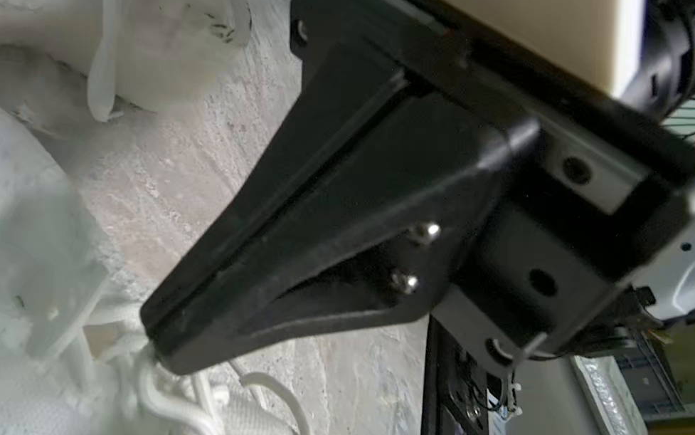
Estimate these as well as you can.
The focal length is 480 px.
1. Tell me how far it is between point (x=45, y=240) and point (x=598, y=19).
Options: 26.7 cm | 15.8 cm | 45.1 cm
15.8 cm
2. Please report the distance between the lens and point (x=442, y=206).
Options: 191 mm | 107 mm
107 mm
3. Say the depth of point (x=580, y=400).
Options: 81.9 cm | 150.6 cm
81.9 cm
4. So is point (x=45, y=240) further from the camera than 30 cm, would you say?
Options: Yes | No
No
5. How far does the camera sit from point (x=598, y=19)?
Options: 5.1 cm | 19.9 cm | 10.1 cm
10.1 cm
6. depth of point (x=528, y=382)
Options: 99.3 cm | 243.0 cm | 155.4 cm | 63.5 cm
63.5 cm
